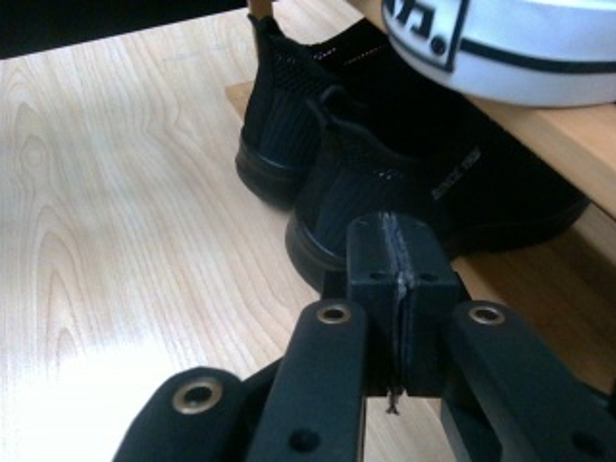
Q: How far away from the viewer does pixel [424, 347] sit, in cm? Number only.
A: 8
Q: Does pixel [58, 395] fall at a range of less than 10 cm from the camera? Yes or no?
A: no
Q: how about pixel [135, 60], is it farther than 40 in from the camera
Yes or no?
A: no
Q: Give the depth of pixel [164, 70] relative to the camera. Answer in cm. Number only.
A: 46
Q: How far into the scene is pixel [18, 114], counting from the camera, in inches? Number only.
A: 17
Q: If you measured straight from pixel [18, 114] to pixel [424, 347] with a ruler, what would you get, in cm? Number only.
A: 47
